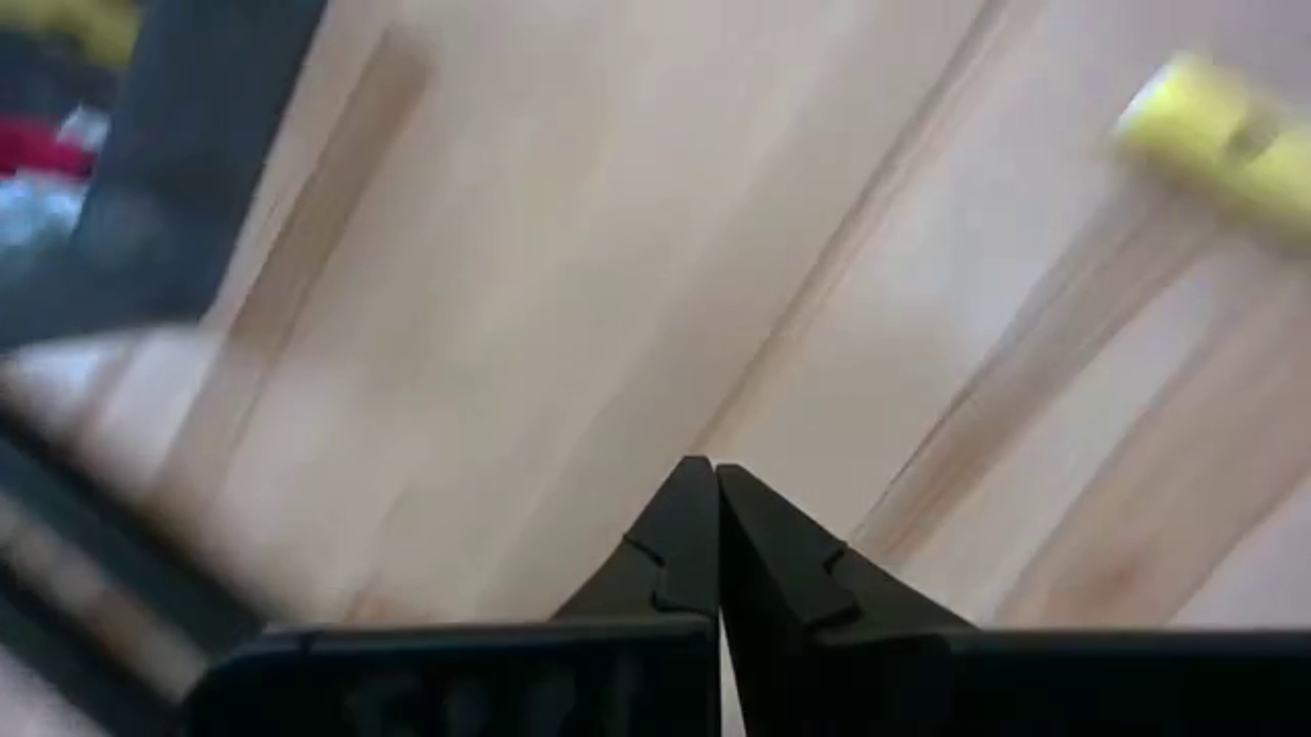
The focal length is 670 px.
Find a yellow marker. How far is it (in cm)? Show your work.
Location: (1209, 125)
Opposite edges: (1211, 182), (1255, 92)
Size in pixels = √((1255 − 1211)² + (182 − 92)²) = 100 px
Actual size ≈ 2.7 cm
Distance from the camera = focal length × actual size / size in pixels = 670 × 2.7 / 100 = 18.1 cm
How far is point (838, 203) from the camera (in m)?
0.198
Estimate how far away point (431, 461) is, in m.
0.229
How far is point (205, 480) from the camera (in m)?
0.248
